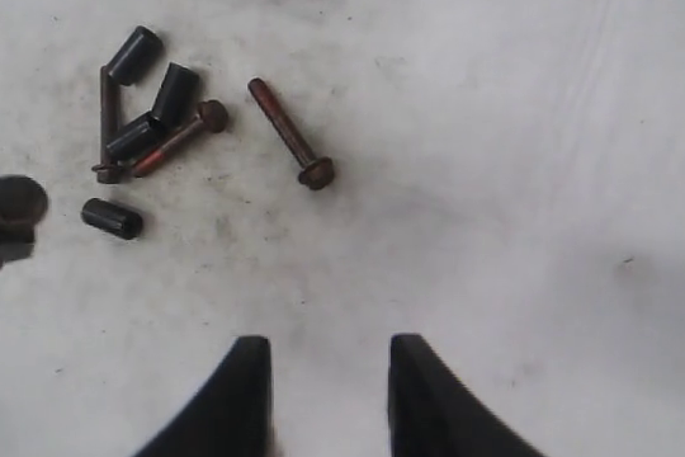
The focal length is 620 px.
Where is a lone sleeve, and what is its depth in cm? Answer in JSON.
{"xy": [112, 217], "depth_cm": 37.7}
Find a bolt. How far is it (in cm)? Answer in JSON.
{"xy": [293, 135], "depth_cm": 33.6}
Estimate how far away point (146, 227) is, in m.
0.39
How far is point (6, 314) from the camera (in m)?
0.43
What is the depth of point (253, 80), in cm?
35.0
